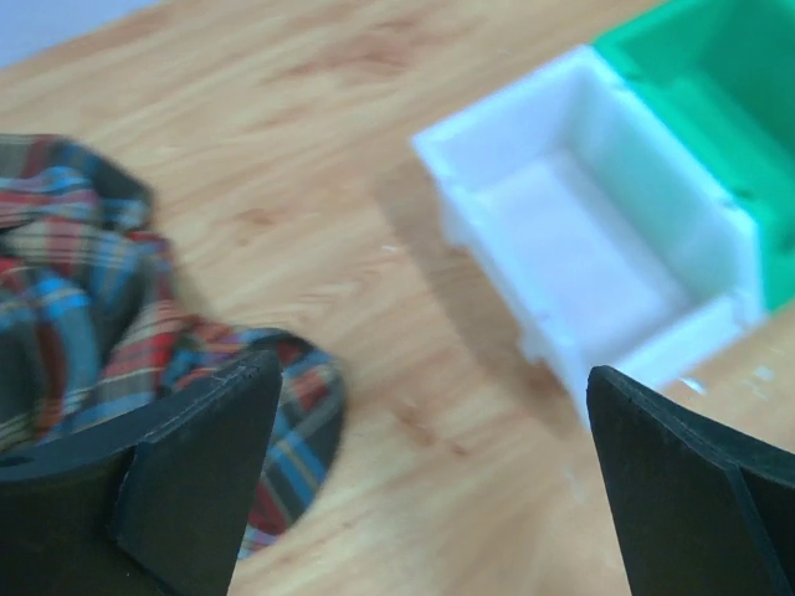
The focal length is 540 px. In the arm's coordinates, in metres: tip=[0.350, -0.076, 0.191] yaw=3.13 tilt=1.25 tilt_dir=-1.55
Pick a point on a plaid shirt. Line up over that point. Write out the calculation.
Plaid shirt: pixel (39, 292)
Where the gripper would land: (463, 446)
Offset right in the picture ≈ -0.230 m
Offset up in the picture ≈ 0.071 m
Picture right, in the arm's axes = (cos(yaw), sin(yaw)) = (cos(3.13), sin(3.13)) = (-1.000, 0.012)
Picture up, in the arm's axes = (-sin(yaw), cos(yaw)) = (-0.012, -1.000)
Move = offset right * picture right + offset up * picture up = -0.230 * (-1.000, 0.012) + 0.071 * (-0.012, -1.000) = (0.229, -0.074) m
New position = tip + move = (0.350, -0.076) + (0.229, -0.074) = (0.579, -0.150) m
Length of the move = sqrt(0.229^2 + (-0.074)^2) = 0.241 m
Lined up before moving (within 0.02 m)? 0.241 >= 0.02, so no
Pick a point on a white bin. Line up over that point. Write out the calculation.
White bin: pixel (605, 232)
Where the gripper would land: (463, 446)
Offset right in the picture ≈ 0.093 m
Offset up in the picture ≈ 0.136 m
Picture right, in the arm's axes = (cos(yaw), sin(yaw)) = (cos(3.13), sin(3.13)) = (-1.000, 0.012)
Picture up, in the arm's axes = (-sin(yaw), cos(yaw)) = (-0.012, -1.000)
Move = offset right * picture right + offset up * picture up = 0.093 * (-1.000, 0.012) + 0.136 * (-0.012, -1.000) = (-0.095, -0.135) m
New position = tip + move = (0.350, -0.076) + (-0.095, -0.135) = (0.255, -0.211) m
Length of the move = sqrt((-0.095)^2 + (-0.135)^2) = 0.165 m
Lined up before moving (within 0.02 m)? 0.165 >= 0.02, so no
